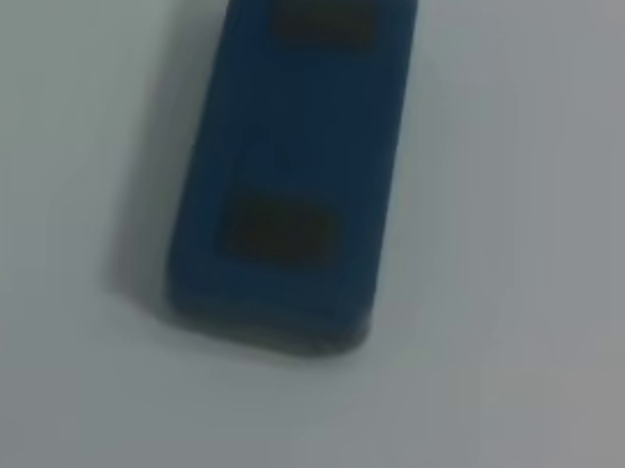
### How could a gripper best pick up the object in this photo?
Grip it across its long sides.

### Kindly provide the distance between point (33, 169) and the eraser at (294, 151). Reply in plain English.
The actual distance between point (33, 169) and the eraser at (294, 151) is close to 3.1in.

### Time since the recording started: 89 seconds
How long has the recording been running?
89 seconds

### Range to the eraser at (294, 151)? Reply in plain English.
Seen from the camera, the eraser at (294, 151) lies at a depth of 13.9in.

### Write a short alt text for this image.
A blurry view of a dark blue block with two dark rectangular patches on a pale surface.

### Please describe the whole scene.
A dark blue, rounded rectangular object lies on a plain, pale grey surface, with its top end cut off by the edge of the photo. Two dark rectangular patches are visible on its face. The picture is blurry and dim, with a soft shadow to the left of the object.

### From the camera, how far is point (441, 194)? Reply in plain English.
Point (441, 194) has a depth from the camera of 15.4in.

